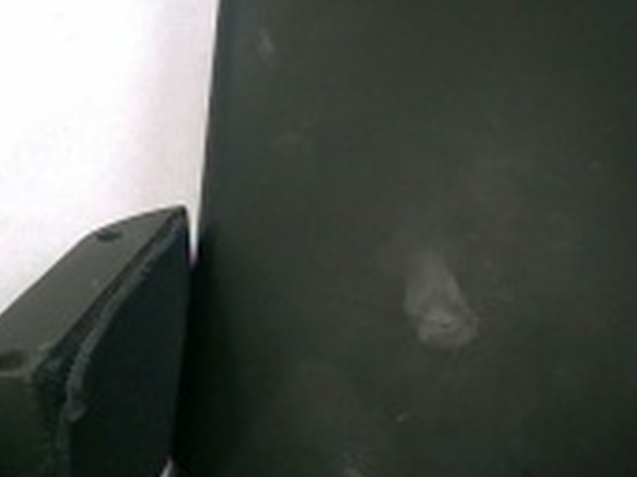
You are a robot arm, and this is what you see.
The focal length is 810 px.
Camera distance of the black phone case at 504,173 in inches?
3.6 inches
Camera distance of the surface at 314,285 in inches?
3.6 inches
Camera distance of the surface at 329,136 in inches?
3.9 inches
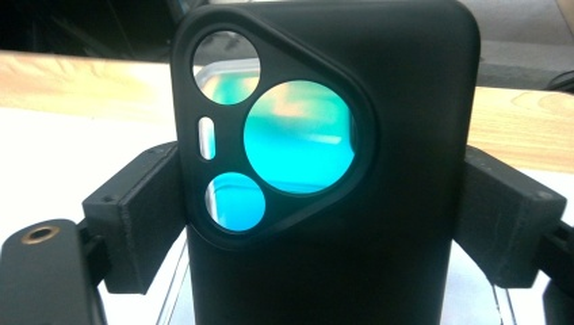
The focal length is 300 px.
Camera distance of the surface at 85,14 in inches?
44.0 inches
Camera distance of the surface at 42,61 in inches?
13.4 inches
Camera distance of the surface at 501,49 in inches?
51.3 inches
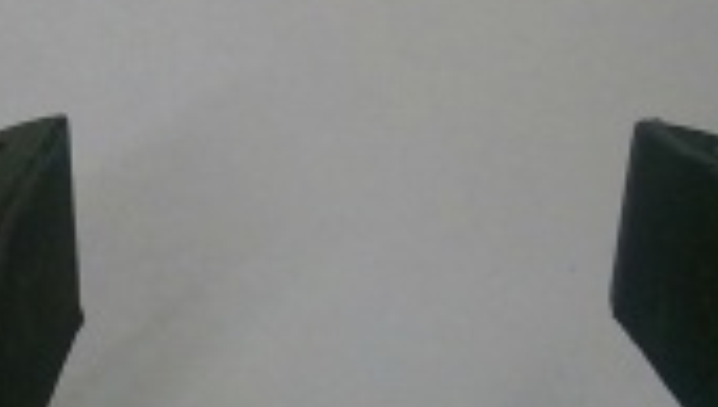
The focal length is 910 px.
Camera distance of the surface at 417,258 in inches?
7.5 inches
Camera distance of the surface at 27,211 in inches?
3.4 inches
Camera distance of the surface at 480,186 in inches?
8.2 inches
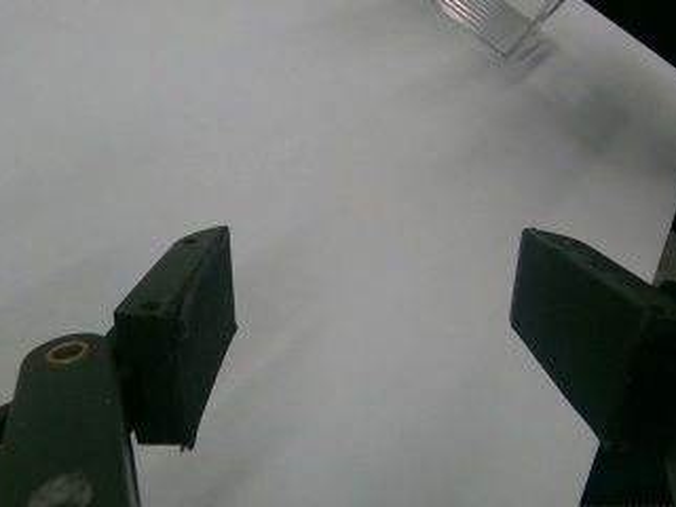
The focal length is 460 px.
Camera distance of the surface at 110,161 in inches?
7.3 inches
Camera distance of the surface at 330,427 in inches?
6.4 inches
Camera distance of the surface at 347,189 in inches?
8.9 inches
